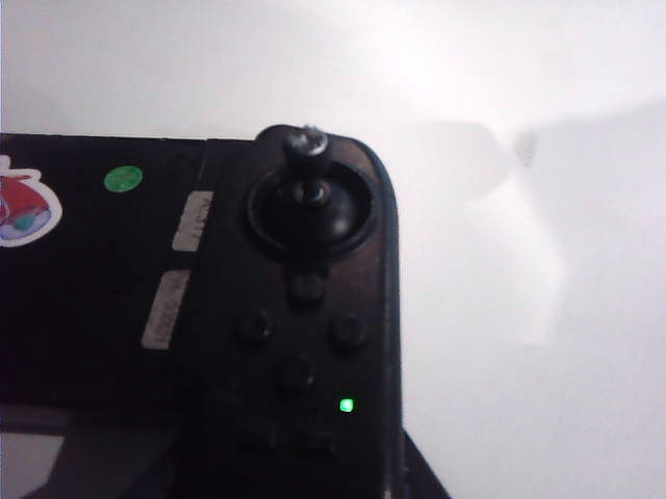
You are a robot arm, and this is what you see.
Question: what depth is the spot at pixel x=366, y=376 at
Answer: 8.5 cm

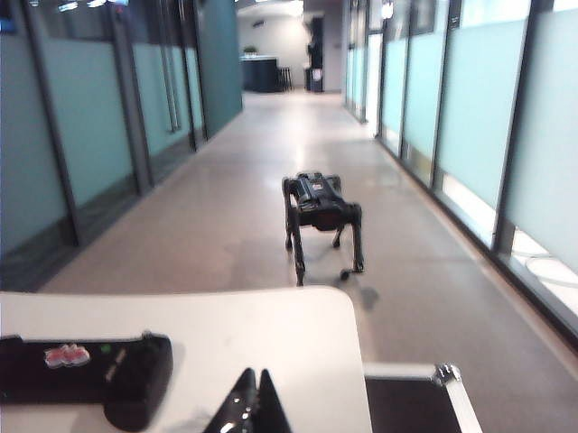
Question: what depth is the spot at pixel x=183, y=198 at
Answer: 328.1 cm

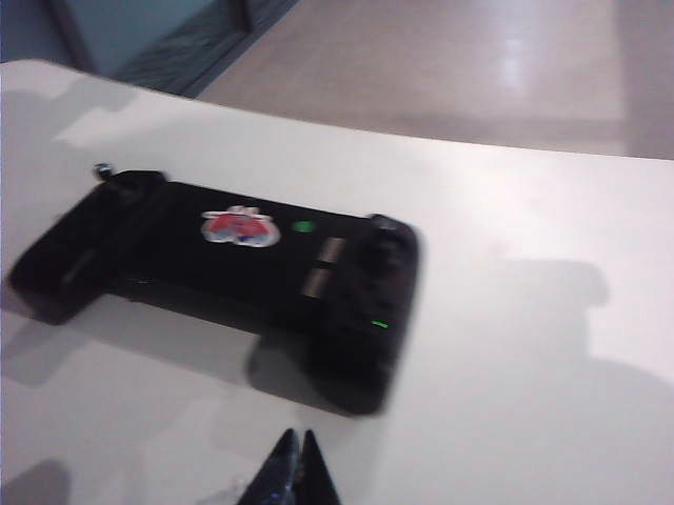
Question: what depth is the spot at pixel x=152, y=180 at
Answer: 30.5 cm

